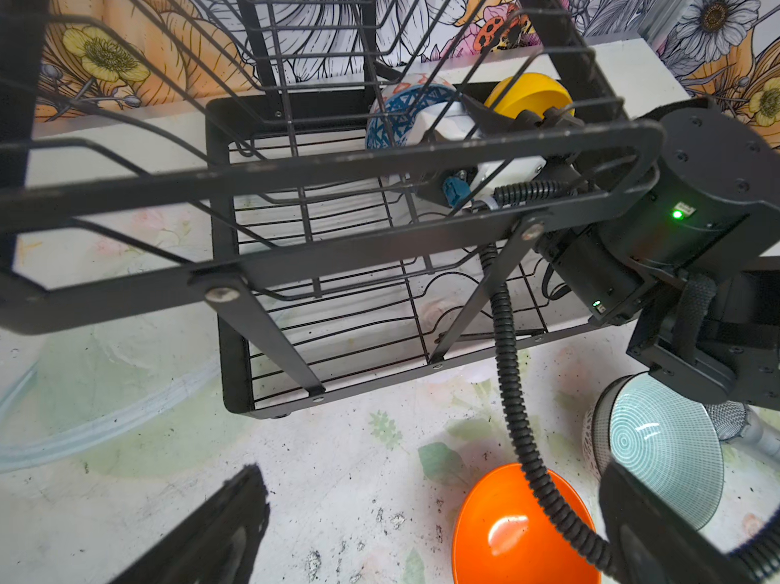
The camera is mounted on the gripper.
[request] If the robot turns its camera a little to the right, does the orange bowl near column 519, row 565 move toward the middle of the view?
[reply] Yes.
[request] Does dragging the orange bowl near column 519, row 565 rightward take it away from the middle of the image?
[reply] Yes.
